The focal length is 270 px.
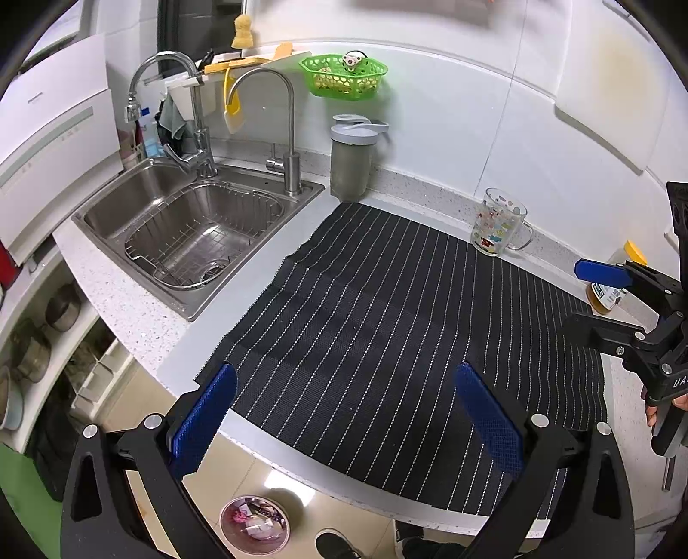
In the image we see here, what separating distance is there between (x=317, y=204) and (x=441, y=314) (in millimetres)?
319

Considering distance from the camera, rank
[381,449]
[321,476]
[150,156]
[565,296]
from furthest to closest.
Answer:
[150,156]
[565,296]
[381,449]
[321,476]

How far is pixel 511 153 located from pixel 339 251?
0.377 metres

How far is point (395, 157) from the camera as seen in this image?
0.496 m

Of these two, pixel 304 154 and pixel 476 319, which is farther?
pixel 304 154

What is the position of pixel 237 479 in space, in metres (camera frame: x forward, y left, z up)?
(0.784, 0.432, -0.744)

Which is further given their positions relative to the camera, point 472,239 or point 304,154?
point 304,154

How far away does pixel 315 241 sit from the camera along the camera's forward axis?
433mm

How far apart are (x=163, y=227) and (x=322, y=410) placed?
56.9 centimetres

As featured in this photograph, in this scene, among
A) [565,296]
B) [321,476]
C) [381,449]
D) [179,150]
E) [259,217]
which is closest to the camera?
[321,476]

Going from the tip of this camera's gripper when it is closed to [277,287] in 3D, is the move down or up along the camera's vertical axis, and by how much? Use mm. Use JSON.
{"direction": "up", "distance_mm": 39}

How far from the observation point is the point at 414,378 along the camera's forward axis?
0.969ft

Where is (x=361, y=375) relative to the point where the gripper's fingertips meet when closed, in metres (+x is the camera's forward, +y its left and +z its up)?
(0.163, -0.017, -0.063)

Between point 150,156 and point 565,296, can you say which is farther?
point 150,156

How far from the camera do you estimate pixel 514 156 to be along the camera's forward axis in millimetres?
376

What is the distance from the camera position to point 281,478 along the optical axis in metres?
0.815

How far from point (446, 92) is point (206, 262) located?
631 millimetres

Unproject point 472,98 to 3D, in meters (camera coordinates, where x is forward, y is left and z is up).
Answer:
(0.337, -0.223, 0.342)

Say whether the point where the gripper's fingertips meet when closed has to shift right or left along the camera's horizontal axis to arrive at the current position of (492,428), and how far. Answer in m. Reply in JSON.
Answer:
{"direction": "right", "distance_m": 0.051}

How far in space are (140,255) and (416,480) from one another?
1.909ft

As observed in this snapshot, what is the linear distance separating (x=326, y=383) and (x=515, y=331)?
295 mm

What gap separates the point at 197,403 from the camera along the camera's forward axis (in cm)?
7.5

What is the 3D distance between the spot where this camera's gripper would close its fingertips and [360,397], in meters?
0.168

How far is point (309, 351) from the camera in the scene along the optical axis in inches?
12.14

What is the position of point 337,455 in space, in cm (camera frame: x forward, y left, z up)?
(23.4, 1.0, -16.8)

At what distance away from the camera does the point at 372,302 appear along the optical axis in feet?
1.166

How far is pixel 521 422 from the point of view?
0.063 m
